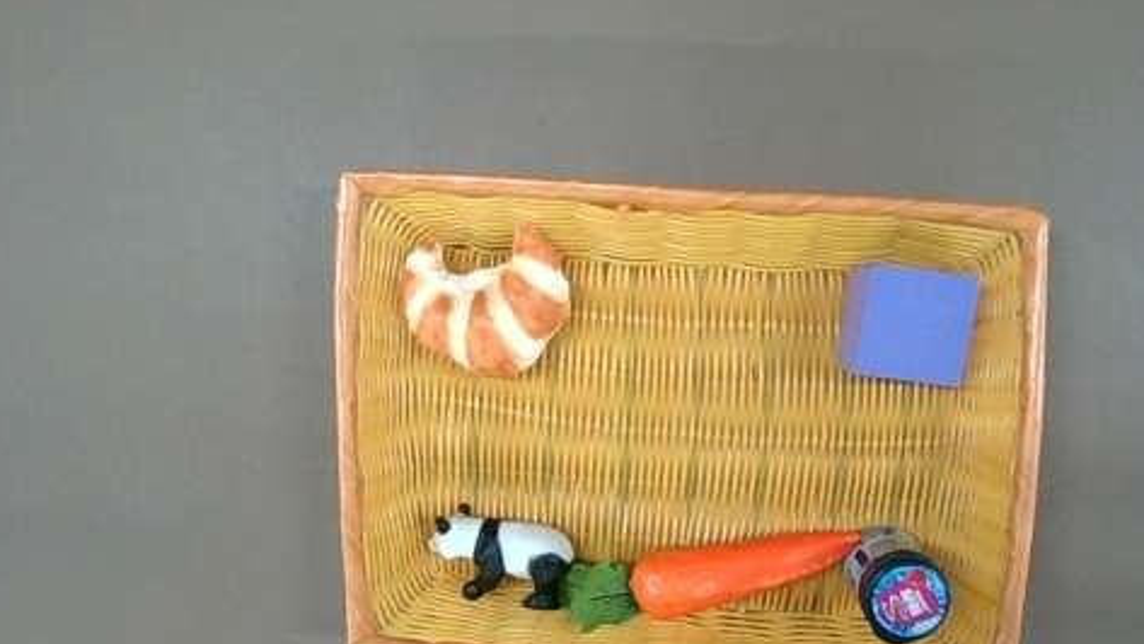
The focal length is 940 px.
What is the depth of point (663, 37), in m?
0.56
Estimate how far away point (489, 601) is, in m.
0.59
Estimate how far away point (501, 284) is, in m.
0.54
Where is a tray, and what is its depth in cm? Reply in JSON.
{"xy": [376, 432], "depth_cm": 56.5}
